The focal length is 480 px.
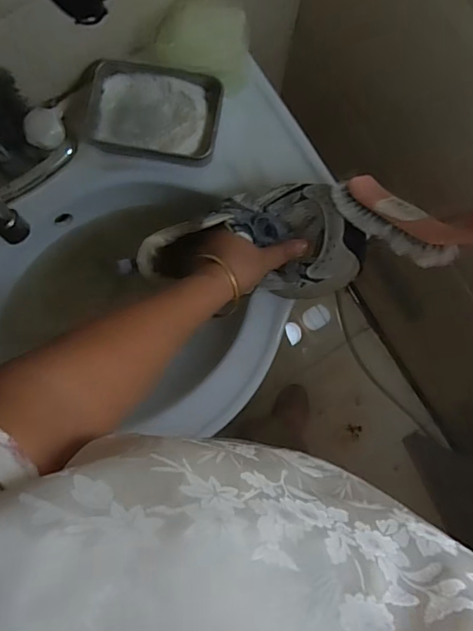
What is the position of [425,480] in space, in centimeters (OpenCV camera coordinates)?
(49.2, 43.0, 125.0)

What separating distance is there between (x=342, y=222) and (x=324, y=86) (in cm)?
39.2

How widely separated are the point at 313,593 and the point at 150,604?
67 mm

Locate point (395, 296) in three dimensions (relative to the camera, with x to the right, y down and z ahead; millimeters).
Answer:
(341, -40, 1029)

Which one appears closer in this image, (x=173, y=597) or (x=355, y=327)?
(x=173, y=597)

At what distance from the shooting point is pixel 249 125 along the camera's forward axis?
563mm

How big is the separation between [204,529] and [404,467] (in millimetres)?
1223

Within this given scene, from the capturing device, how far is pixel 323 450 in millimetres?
1303

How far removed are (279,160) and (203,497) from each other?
450 mm

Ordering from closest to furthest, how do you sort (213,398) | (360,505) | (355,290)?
(360,505), (213,398), (355,290)

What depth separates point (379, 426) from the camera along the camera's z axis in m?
1.286

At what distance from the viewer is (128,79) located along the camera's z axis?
0.553 meters

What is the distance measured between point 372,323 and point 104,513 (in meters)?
1.134

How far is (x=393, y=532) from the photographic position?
243mm

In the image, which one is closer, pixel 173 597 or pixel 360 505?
pixel 173 597

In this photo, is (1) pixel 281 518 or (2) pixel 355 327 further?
(2) pixel 355 327

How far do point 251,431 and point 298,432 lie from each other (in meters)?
0.136

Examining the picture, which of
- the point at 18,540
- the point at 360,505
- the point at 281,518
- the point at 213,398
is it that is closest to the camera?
the point at 18,540

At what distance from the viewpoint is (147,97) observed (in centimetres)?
55.5

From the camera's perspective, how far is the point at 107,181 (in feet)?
1.919

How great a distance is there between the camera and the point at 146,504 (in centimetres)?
18.4

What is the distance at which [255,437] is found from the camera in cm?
113.1

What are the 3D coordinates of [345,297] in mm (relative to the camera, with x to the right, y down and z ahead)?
(282, -46, 1240)
